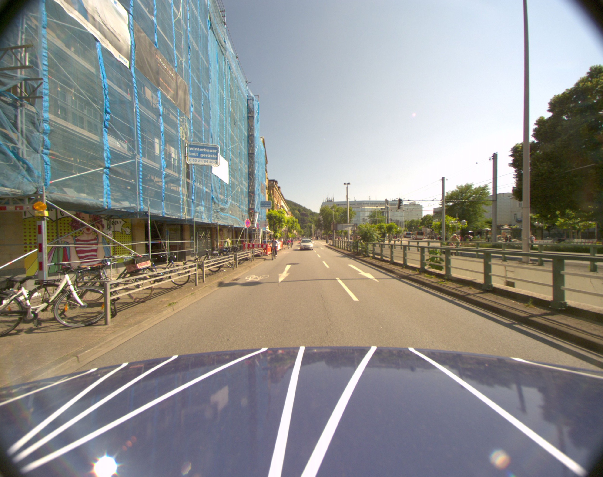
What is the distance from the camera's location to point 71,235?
24.7 feet

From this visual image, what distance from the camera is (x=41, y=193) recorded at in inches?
197

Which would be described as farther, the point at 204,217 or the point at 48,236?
the point at 204,217

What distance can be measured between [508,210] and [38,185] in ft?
362

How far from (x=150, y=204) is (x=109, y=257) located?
9.88 feet

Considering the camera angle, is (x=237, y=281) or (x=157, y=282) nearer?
(x=157, y=282)

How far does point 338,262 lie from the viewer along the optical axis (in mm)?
15196

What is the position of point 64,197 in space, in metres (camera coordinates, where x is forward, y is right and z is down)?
(5.52, -6.22, -1.13)

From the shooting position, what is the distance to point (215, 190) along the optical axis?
47.4 feet

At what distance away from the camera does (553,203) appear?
1937 cm

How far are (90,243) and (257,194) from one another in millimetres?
16665

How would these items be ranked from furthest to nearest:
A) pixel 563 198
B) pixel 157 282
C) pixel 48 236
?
pixel 563 198 > pixel 48 236 > pixel 157 282

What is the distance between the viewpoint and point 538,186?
18.6m

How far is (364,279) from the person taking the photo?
9029 millimetres

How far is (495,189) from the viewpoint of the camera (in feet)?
72.8

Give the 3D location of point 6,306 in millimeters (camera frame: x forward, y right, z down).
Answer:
(3447, -4817, 1065)

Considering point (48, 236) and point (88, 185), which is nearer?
point (88, 185)

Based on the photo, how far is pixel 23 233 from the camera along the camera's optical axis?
6.27 meters

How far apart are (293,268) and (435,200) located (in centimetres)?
1857

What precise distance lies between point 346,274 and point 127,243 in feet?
34.0

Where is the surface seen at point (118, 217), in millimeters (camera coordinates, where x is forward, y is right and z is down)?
(7299, -6350, -804)

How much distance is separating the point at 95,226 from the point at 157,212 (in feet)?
7.42

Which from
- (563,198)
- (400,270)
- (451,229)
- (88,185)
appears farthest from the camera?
(451,229)
